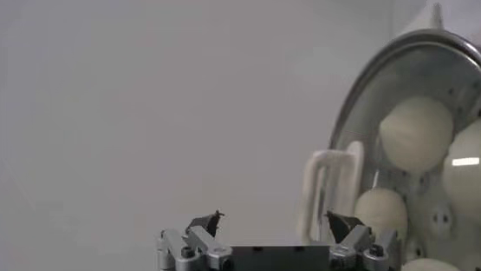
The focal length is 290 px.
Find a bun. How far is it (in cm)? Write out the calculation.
Position in the image: (415, 133)
Opposite edges: (391, 110), (442, 157)
Size in the image = sqrt((442 - 391)**2 + (157 - 110)**2) = 69 px
Physical size ~ 6.4 cm
Distance = focal length * physical size / size in the image = 290 * 6.4 / 69 = 26.9 cm
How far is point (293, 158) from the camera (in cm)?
61.2
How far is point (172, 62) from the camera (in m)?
0.60
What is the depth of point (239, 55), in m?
0.64
